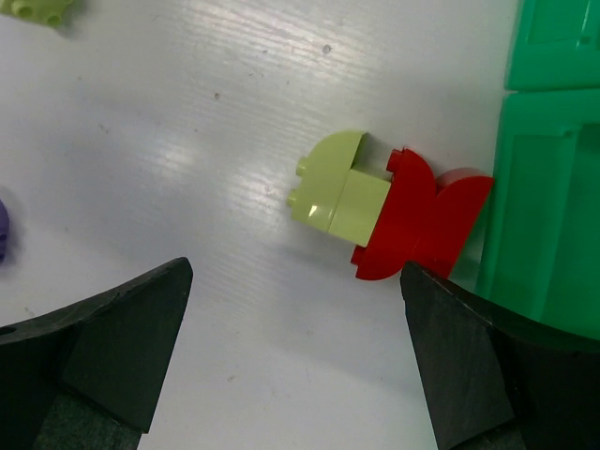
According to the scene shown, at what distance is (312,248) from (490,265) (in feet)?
0.296

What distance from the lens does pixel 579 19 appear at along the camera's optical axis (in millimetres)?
119

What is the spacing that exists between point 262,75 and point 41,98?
0.466 ft

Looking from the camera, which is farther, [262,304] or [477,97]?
[262,304]

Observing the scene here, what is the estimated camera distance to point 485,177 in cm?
14.9

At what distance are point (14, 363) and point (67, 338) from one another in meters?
0.013

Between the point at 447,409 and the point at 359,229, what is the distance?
0.083 meters

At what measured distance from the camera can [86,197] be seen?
232 mm

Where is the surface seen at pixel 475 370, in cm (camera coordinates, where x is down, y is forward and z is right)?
(3.3, 8.3, 3.8)

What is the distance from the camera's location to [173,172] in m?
0.213

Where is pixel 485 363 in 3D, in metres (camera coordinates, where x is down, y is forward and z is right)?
(0.030, 0.078, 0.038)

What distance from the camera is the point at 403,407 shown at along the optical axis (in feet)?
0.713

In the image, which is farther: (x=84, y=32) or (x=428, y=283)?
(x=84, y=32)

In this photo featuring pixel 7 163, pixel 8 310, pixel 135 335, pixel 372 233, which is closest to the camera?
pixel 135 335

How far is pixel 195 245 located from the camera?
0.222m

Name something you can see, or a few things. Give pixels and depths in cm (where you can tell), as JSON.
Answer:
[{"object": "red brick", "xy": [400, 218], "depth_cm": 16.0}, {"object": "lone yellow-green brick", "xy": [37, 9]}, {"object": "green tray", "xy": [553, 187], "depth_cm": 13.0}]

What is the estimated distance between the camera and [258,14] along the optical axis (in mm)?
180

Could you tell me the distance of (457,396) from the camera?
0.093 meters
